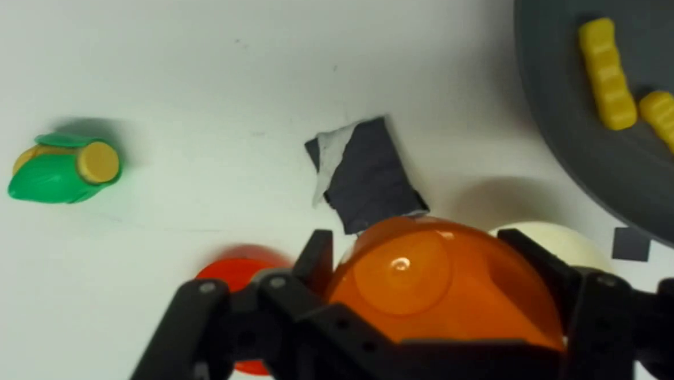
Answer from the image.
proximity winner point (419,79) vs point (113,123): point (419,79)
distant one of point (518,319), point (143,54): point (143,54)
point (602,361) z-depth: 3.2 in
